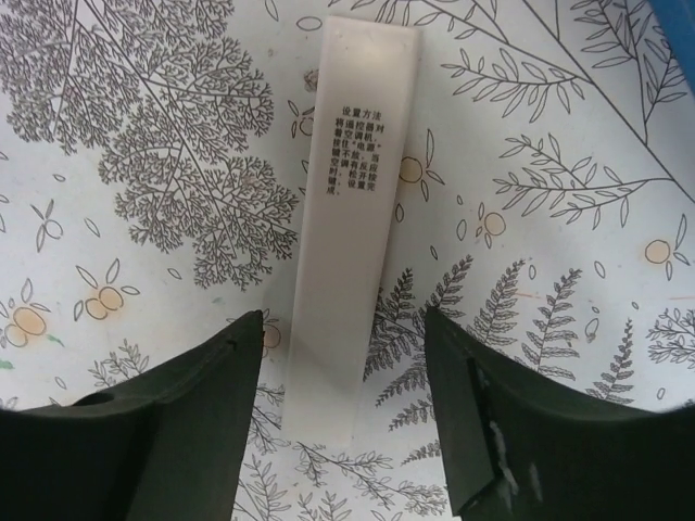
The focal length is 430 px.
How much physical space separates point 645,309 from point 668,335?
14 mm

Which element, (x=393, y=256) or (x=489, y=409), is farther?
(x=393, y=256)

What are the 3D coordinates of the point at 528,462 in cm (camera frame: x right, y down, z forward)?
(2.8, 3.1, 6.6)

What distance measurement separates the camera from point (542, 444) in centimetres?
6.1

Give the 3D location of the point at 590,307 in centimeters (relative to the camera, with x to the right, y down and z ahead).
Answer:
(8.5, 1.5, 14.9)

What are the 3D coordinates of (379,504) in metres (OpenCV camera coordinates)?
(0.014, 0.103, 0.183)

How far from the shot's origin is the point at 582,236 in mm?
141

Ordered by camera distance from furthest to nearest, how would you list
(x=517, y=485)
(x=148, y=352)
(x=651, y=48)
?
(x=148, y=352), (x=651, y=48), (x=517, y=485)

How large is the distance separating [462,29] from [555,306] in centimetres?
9.6

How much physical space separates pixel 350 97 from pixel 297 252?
0.177 feet

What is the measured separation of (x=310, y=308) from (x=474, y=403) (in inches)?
2.97

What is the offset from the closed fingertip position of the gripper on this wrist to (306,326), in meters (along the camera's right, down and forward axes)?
(-0.014, 0.003, 0.007)

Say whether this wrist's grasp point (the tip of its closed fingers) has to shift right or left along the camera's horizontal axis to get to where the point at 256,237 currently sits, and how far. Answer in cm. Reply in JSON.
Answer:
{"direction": "left", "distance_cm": 3.0}

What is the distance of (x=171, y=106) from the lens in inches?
5.37

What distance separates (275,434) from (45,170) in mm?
130

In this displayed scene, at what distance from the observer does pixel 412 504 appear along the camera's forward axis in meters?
0.182

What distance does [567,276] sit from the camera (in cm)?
14.6

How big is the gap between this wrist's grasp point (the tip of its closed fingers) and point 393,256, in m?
0.028

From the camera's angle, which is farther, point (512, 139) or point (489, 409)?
point (512, 139)

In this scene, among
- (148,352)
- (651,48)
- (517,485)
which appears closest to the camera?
(517,485)

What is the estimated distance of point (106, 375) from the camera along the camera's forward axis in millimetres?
171

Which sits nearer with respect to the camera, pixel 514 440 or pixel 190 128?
pixel 514 440

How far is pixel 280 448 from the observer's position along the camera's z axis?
0.581 ft

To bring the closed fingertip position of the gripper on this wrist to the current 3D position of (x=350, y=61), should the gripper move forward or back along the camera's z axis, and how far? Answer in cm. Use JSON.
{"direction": "back", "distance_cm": 2.2}

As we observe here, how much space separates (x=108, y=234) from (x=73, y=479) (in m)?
0.118

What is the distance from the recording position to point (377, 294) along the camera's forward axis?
152mm

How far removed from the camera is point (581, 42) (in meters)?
0.124
